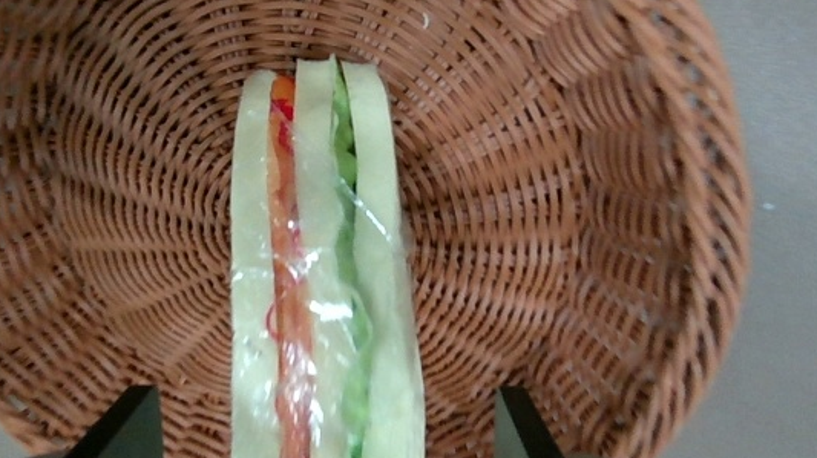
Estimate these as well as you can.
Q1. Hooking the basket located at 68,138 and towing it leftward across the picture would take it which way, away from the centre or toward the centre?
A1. away from the centre

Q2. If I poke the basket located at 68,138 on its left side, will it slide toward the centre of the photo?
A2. yes

